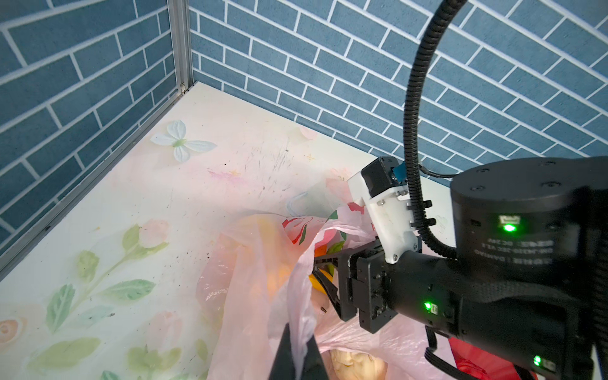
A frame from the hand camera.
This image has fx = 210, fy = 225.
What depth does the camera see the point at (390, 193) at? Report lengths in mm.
The depth is 174 millimeters.
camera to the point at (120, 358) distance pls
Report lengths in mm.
Roughly 242 millimeters.
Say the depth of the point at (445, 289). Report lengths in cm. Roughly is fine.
Estimated at 13 centimeters.
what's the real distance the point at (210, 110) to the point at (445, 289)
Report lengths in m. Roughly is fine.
0.56 meters or so.
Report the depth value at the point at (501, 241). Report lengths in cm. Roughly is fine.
Somewhere near 10 centimeters.
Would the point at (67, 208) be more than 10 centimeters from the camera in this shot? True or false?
true
